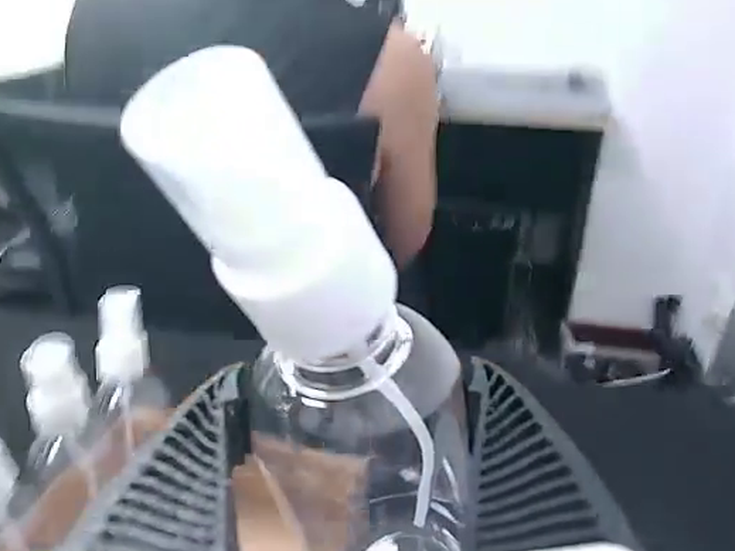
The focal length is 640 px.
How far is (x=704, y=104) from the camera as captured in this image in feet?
3.948

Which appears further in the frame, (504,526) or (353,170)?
(353,170)

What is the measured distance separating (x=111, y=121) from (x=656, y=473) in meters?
0.592

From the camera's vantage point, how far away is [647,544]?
0.364m

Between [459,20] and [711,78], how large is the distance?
0.566 metres

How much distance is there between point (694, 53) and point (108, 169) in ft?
3.548

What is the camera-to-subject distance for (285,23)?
0.685m

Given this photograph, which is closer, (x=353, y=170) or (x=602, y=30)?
(x=353, y=170)

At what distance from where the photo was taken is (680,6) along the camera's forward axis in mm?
1208

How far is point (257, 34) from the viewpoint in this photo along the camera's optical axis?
27.02 inches

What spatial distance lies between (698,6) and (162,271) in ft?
3.543

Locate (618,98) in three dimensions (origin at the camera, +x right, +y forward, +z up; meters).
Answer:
(0.546, 1.365, 0.386)

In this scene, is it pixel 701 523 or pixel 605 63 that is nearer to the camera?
pixel 701 523

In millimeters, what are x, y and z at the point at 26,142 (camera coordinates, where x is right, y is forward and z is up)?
(-360, 698, 141)

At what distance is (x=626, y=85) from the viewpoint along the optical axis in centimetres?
134.4

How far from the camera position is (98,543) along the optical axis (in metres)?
0.088

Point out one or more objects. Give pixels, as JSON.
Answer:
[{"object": "bottle", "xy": [351, 455]}]

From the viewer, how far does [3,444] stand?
18.00 inches
